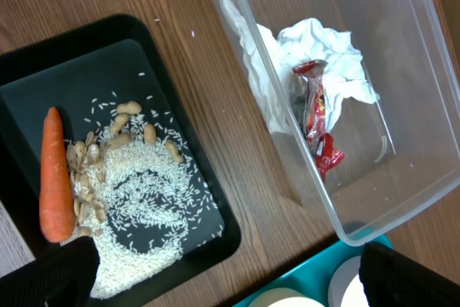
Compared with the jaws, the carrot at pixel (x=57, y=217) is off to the left.
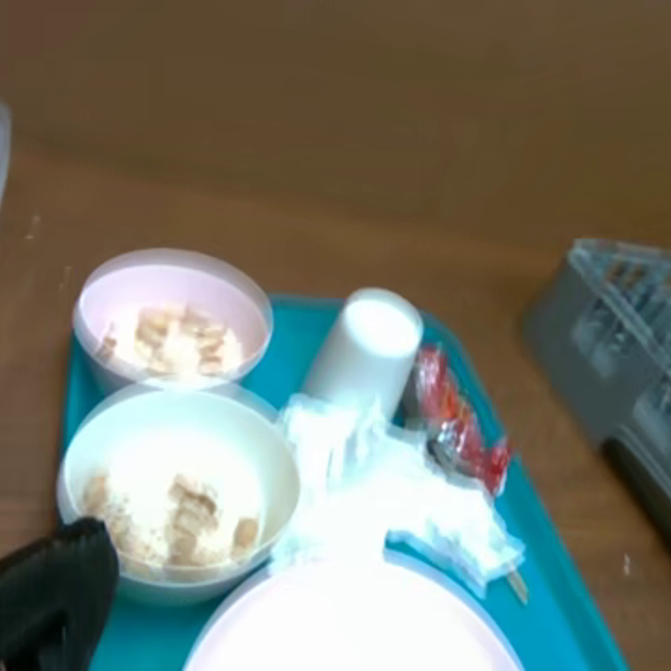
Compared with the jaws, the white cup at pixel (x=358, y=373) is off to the left.
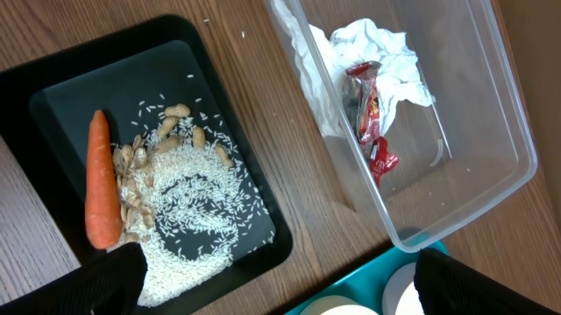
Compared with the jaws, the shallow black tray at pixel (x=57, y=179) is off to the left.
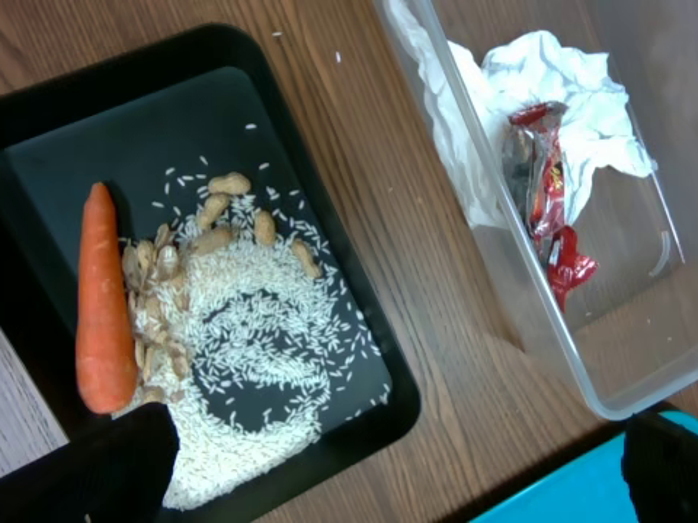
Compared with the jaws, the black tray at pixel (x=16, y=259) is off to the left.
